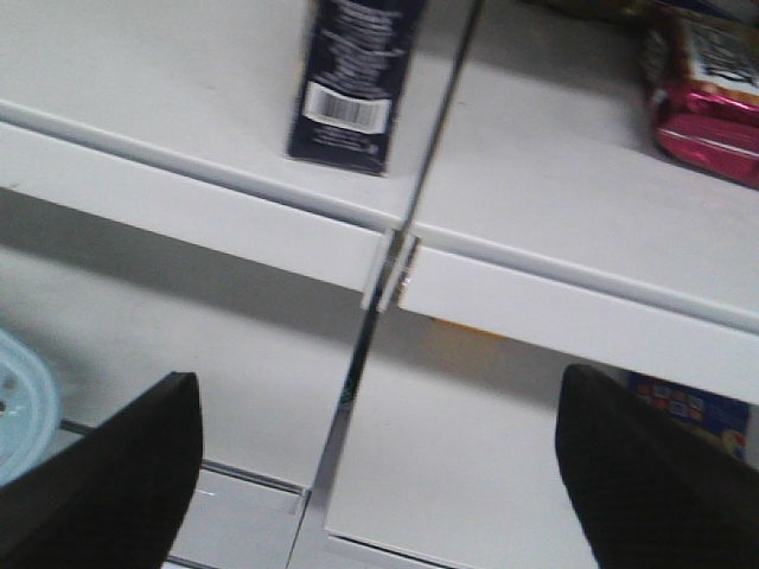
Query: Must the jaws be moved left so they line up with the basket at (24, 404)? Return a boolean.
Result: true
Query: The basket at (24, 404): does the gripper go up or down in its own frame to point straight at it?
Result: down
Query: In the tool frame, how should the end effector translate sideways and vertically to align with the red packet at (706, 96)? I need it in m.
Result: right by 0.143 m; up by 0.048 m
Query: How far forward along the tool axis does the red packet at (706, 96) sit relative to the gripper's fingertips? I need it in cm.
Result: 16.3 cm
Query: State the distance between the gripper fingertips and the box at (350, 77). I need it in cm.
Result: 13.5 cm
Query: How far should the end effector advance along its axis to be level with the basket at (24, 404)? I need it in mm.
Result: 211 mm
